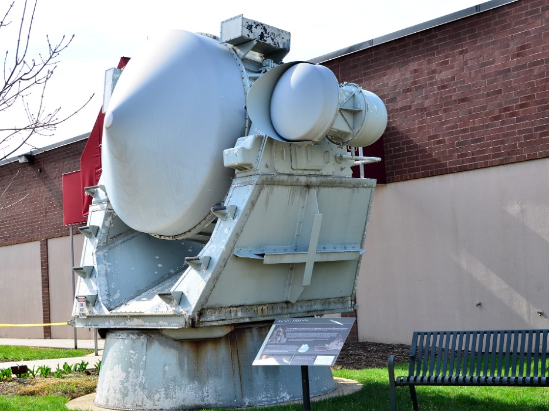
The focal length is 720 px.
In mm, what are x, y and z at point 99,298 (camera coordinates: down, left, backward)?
(973, 1835, -7507)

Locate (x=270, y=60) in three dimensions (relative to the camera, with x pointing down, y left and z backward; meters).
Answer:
(-1.50, 0.04, -7.38)

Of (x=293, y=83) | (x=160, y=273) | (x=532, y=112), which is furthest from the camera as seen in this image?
(x=532, y=112)

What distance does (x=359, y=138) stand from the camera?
7.19 metres

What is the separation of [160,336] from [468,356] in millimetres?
2912

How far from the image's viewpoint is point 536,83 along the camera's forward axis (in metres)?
10.5

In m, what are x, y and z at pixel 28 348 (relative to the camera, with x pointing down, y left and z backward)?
(3.30, 5.66, -16.45)

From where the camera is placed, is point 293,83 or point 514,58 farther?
point 514,58

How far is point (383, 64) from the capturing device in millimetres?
12467

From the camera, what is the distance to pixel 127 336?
7.23m

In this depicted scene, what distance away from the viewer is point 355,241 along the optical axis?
7.69 m

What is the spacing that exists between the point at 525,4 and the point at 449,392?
622 centimetres

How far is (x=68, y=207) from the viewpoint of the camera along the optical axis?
15693 mm

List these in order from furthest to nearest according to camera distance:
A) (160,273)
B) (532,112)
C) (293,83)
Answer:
(532,112), (160,273), (293,83)

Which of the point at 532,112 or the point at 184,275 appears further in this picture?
the point at 532,112

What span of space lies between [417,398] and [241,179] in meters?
2.65

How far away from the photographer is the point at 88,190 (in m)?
8.27

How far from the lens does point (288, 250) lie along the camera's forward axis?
6980 mm

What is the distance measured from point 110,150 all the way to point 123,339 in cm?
192

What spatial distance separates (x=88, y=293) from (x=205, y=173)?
202 cm

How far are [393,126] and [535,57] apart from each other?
2.63 metres

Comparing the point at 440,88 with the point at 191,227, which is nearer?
the point at 191,227

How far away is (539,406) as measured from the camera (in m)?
6.32
